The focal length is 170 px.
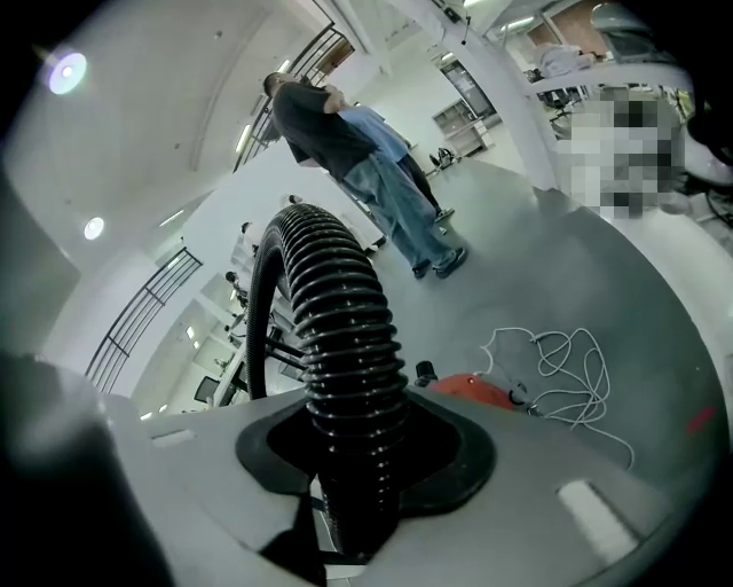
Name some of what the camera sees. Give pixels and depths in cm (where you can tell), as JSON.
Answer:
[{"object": "hose", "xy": [338, 334], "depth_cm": 6.5}, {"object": "white cord", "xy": [560, 368]}, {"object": "vacuum", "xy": [482, 390], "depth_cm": 28.4}]

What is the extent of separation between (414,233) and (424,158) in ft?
12.170

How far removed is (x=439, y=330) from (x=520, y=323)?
0.436 m

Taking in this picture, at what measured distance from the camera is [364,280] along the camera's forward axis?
0.248 feet

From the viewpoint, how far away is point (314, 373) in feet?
0.216

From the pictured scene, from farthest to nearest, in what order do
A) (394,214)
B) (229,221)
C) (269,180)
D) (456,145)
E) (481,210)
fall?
(456,145)
(229,221)
(269,180)
(481,210)
(394,214)

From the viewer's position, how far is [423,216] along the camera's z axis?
971mm

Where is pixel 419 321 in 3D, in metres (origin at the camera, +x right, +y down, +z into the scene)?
(0.358, 0.160, 1.124)

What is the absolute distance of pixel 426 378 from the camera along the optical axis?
42.5 cm

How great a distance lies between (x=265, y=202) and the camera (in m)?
2.262

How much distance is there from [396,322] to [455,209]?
4.759 ft

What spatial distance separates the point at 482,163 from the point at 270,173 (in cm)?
310.2

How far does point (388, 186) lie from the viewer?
893mm

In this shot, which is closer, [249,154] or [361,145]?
[361,145]

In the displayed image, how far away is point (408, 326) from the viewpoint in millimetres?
1176

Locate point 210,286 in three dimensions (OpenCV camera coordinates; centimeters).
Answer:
(-407.9, -30.4, 363.3)

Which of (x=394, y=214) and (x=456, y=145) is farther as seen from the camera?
(x=456, y=145)

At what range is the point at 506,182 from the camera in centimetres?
124.4
